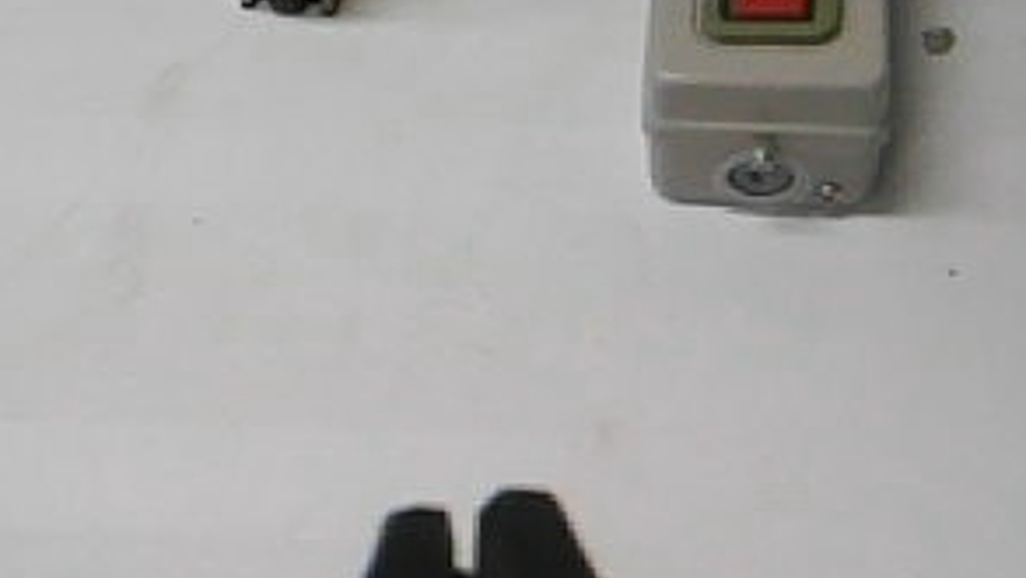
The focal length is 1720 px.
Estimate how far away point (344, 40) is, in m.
0.49
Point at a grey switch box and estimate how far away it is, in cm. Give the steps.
Position in the image: (765, 36)
Edge pixels: (649, 12), (887, 12)
Span in the image = 887 - 649 = 238 px
Physical span: about 5.7 cm
Distance = focal length * physical span / span in the image = 1720 * 5.7 / 238 = 41.2 cm
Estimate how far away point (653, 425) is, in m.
0.41
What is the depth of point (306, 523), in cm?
39.7
